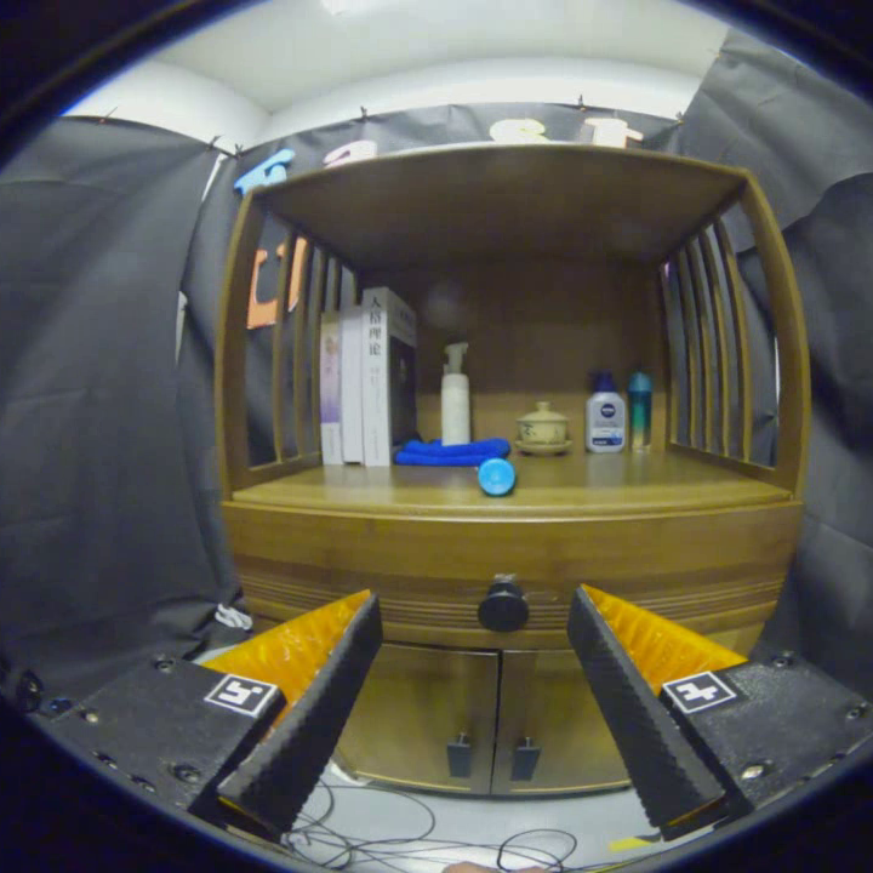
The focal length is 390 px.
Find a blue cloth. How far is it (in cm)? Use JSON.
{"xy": [421, 452], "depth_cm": 51.6}
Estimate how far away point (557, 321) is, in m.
0.610
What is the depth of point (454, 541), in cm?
29.3
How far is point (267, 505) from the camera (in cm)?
31.8
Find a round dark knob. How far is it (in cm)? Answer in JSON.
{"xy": [501, 610], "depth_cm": 26.5}
